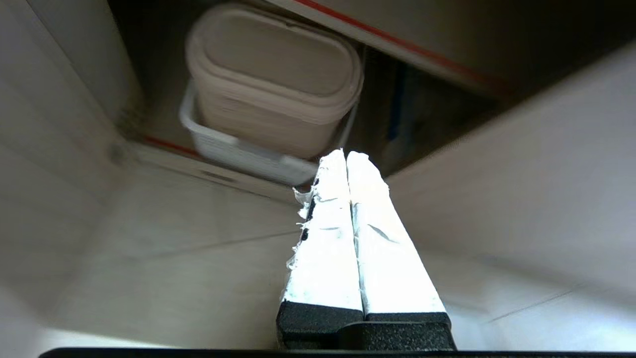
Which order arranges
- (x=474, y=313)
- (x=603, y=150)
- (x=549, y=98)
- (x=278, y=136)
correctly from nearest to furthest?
(x=549, y=98) < (x=603, y=150) < (x=278, y=136) < (x=474, y=313)

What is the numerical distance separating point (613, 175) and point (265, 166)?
0.475 meters

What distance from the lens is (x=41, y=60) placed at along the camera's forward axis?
316mm

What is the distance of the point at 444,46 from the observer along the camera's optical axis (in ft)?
1.260

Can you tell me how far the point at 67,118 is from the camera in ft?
1.280

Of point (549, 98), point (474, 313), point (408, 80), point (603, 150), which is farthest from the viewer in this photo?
point (474, 313)

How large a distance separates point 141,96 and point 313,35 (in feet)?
1.148

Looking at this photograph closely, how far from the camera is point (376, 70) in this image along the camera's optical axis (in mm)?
741

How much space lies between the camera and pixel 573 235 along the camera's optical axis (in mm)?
532

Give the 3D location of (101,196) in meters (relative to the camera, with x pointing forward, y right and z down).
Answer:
(0.568, -0.383, 0.021)

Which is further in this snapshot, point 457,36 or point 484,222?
point 484,222

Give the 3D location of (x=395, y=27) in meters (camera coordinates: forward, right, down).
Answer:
(0.369, 0.088, -0.180)

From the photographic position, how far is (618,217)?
1.378 ft

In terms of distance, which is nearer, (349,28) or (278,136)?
(349,28)

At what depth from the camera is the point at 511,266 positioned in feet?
3.089

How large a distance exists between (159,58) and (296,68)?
42.4 cm

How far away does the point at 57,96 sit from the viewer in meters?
0.359

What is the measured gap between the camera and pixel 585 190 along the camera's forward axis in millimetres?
364

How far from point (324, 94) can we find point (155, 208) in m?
0.478

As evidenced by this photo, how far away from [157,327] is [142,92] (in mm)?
459

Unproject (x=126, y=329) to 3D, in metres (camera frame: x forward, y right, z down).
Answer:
(0.631, -0.377, 0.286)

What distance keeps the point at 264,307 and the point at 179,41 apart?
0.620 m

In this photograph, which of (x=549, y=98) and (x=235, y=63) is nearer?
(x=549, y=98)
